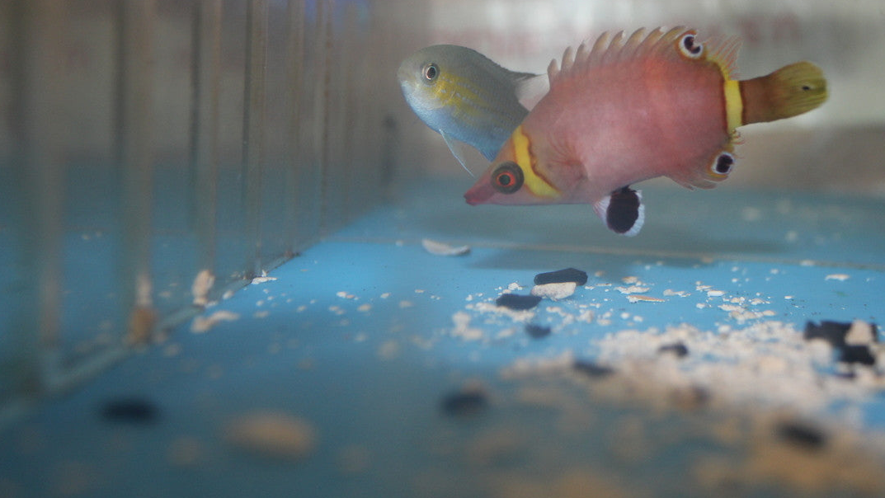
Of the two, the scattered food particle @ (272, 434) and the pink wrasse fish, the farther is the pink wrasse fish.
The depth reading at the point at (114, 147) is 13.4 centimetres.
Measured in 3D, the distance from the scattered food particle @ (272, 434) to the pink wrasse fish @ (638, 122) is 8.3 centimetres.
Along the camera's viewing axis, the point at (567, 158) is 15.5 centimetres out.
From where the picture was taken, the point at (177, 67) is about 15.2 centimetres away.
